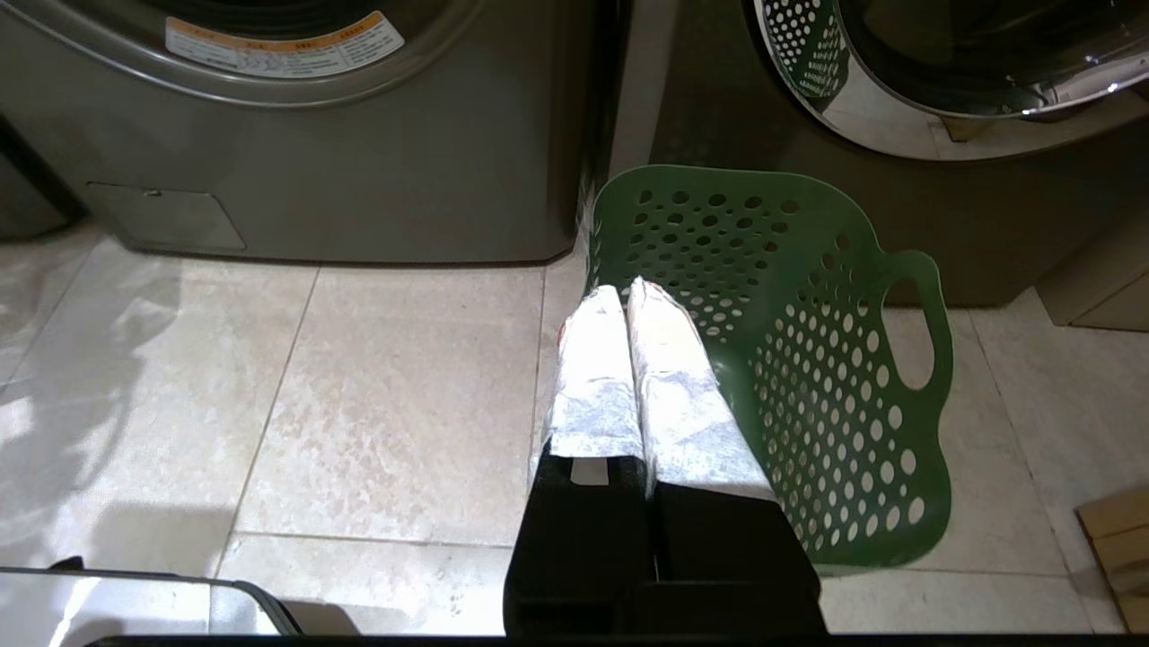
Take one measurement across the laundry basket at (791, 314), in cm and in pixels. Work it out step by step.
Actual size ~ 38.1 cm
Opposite edges: (667, 165), (951, 506)
Size in the image = sqrt((951 - 667)**2 + (506 - 165)**2) = 444 px
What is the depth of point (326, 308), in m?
0.815
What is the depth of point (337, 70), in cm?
60.2
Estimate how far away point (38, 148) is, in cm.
67.0
